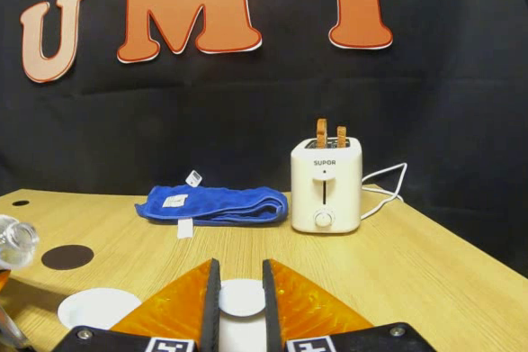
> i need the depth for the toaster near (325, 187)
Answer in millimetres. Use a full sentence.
The distance between the lens and the toaster near (325, 187) is 415 millimetres.
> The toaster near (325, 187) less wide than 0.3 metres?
Yep
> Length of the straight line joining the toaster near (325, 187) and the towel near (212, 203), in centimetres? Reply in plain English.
Straight-line distance, the toaster near (325, 187) to the towel near (212, 203): 24.1 centimetres.
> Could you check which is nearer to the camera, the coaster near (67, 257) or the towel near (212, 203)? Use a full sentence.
In the comparison between the coaster near (67, 257) and the towel near (212, 203), the closer to the camera is the coaster.
